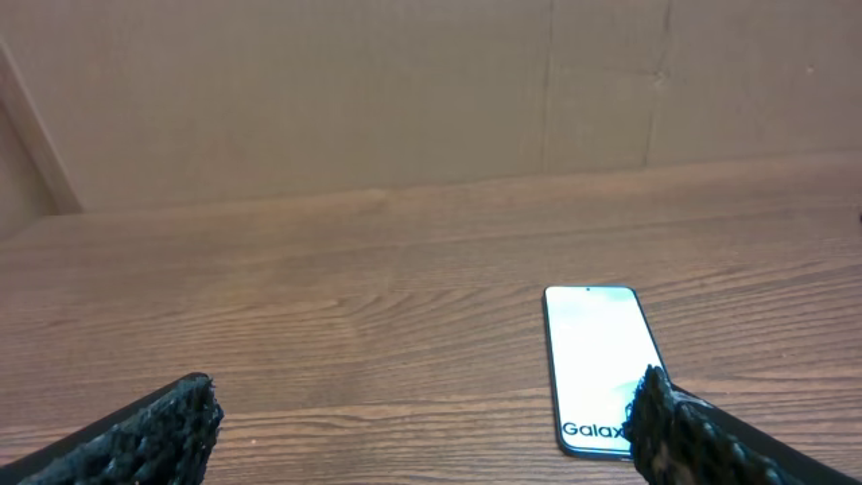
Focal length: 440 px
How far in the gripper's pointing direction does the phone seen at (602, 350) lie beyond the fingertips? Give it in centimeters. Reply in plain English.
Only counting the approach direction, the phone seen at (602, 350) is forward of the fingertip plane by 17.3 centimeters.
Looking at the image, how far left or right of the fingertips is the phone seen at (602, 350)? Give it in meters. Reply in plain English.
To line the gripper up with the phone seen at (602, 350), it needs to move 0.121 meters to the right.
